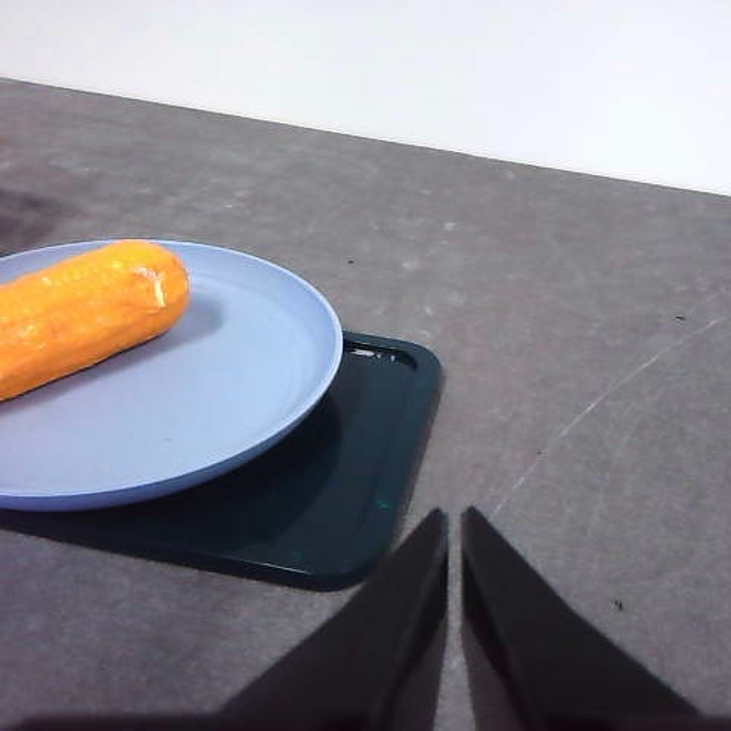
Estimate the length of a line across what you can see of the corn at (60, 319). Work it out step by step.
Physical size: about 4.7 cm
Endpoints: (41, 270), (81, 371)
Size in pixels = sqrt((81 - 41)^2 + (371 - 270)^2) = 109 px
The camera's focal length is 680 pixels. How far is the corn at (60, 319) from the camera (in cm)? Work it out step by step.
Distance = focal length * physical size / size in pixels = 680 * 4.7 / 109 = 29.3 cm
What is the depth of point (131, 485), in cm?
23.7
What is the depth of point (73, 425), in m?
0.294
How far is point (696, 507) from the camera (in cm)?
30.8
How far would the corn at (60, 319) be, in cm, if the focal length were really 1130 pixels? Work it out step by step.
Distance = focal length * physical size / size in pixels = 1130 * 4.7 / 109 = 48.7 cm
